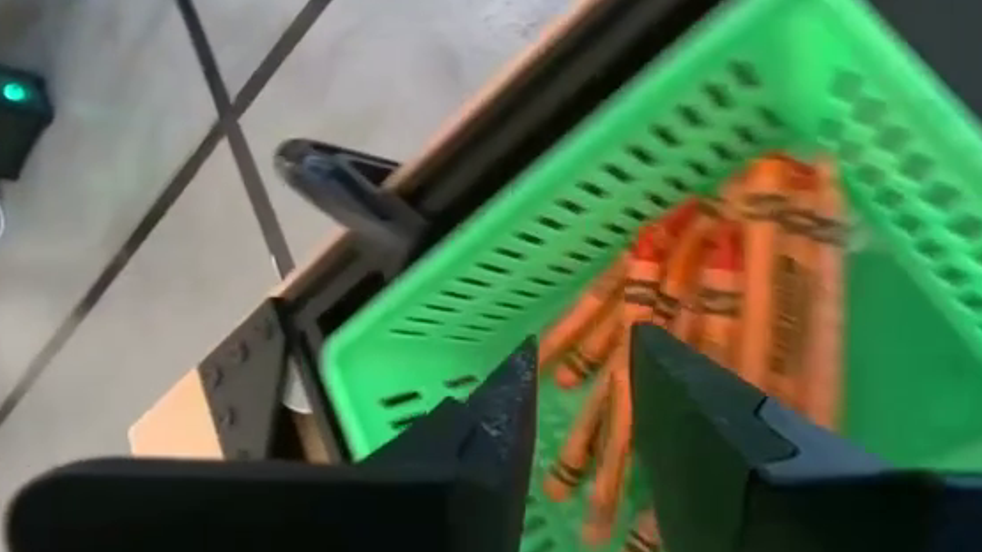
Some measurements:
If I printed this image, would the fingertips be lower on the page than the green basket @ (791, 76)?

yes

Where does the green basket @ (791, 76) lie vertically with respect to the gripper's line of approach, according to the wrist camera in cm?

up 4.9 centimetres

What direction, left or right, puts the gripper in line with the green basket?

right

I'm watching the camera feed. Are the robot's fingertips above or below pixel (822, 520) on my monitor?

above

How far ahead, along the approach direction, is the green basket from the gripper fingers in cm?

3.0 centimetres

